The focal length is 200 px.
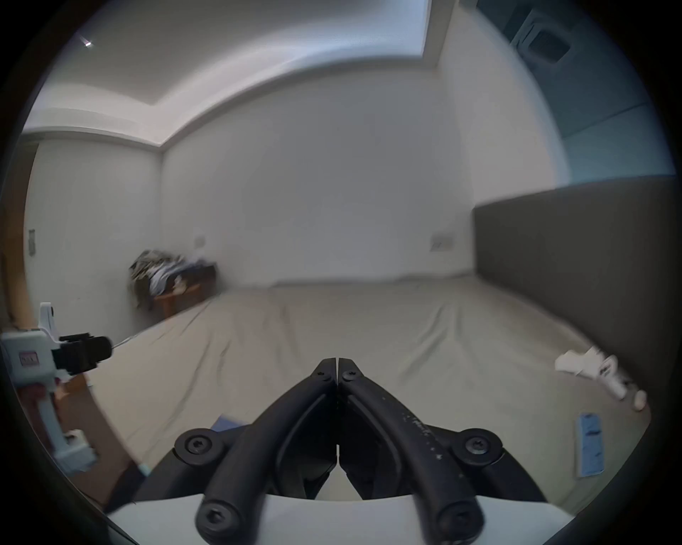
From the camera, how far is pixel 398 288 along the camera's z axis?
1199mm

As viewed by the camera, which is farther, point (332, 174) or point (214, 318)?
point (332, 174)

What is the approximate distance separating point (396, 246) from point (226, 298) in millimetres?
1319

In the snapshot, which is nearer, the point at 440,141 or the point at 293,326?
the point at 293,326

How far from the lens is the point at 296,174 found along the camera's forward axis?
1.437 m

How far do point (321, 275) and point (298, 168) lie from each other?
2.867ft

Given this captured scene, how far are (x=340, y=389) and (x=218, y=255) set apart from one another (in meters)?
2.022

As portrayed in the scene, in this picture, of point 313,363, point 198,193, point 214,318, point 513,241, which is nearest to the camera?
point 313,363

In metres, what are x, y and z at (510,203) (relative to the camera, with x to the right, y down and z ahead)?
(0.837, -0.343, 0.729)

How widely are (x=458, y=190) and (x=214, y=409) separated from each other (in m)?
1.741

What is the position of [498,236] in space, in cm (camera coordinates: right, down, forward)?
(88.5, -20.5, 89.7)

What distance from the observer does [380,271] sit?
1.475 metres

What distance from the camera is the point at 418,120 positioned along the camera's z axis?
3.906 ft

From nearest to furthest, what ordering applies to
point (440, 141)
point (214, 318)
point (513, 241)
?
point (513, 241), point (214, 318), point (440, 141)

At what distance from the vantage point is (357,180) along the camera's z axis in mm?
1370

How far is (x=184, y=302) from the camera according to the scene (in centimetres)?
130.7

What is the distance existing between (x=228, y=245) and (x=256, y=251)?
32.0 cm

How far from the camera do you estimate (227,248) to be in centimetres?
168.0

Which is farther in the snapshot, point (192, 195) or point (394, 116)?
point (192, 195)

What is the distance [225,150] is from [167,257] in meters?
1.301

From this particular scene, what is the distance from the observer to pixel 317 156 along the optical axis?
1384 mm

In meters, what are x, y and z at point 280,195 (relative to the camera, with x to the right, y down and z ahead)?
(-0.486, -0.623, 1.493)

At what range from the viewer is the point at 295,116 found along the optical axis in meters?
1.340
